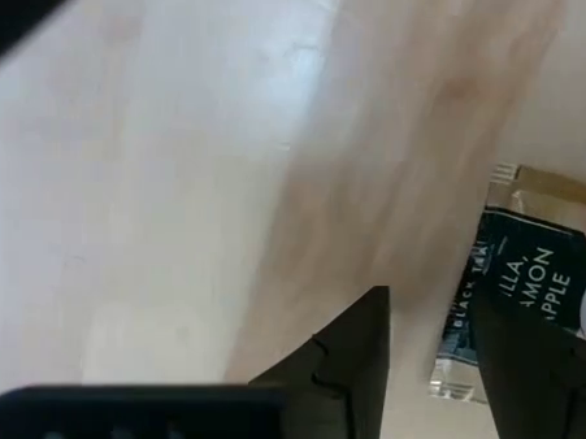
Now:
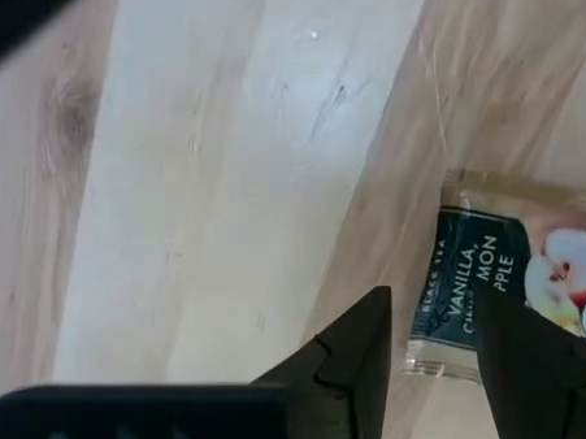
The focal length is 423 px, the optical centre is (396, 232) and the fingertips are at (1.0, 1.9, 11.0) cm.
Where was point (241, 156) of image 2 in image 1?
[146, 139]
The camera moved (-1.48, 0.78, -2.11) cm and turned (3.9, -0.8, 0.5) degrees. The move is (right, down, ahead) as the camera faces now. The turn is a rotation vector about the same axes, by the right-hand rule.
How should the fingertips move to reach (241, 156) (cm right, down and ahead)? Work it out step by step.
Match in image 1: (146, 139)
Lens distortion: small
With the camera's turn undone = (146, 139) rotated by (-3.9, 0.8, -0.5) degrees = (156, 172)
Shift in x = 156 - 241 = -85 px
Pixels from centre = 156 - 396 = -240 px
Depth = (focal length · move right - pixels from centre · move ahead) / shift = (423 · (-1.48) - (-240) · (-2.11)) / (-85) = (-626.04 - 506.4) / (-85) = -1132.44 / (-85) = 13.3 cm
Right of the camera = (x - centre x) · depth / focal length = (241 - 396) · 13.3 / 423 = -4.9 cm
Down from the camera = (y - centre y) · depth / focal length = (156 - 232) · 13.3 / 423 = -2.4 cm
Offset = (right, down, depth) - fingertips = (-4.9, -2.4, 13.3) - (1.0, 1.9, 11.0) = (-5.9, -4.3, 2.3) cm
Between the fingers? no
